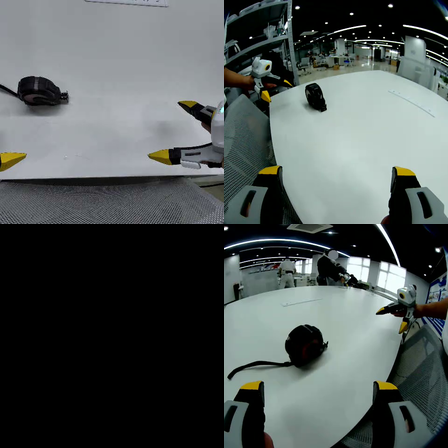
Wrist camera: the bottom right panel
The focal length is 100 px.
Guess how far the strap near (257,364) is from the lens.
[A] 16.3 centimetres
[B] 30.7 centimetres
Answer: [A] 16.3 centimetres
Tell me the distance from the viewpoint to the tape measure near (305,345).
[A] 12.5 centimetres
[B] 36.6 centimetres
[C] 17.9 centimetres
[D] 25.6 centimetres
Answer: [C] 17.9 centimetres
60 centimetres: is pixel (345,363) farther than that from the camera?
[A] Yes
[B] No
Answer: [B] No
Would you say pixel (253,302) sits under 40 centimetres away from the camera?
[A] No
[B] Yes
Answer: [A] No
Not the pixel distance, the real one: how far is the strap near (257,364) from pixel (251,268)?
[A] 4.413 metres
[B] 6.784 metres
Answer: [B] 6.784 metres
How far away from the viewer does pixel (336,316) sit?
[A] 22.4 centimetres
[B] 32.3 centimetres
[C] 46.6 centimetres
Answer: [C] 46.6 centimetres
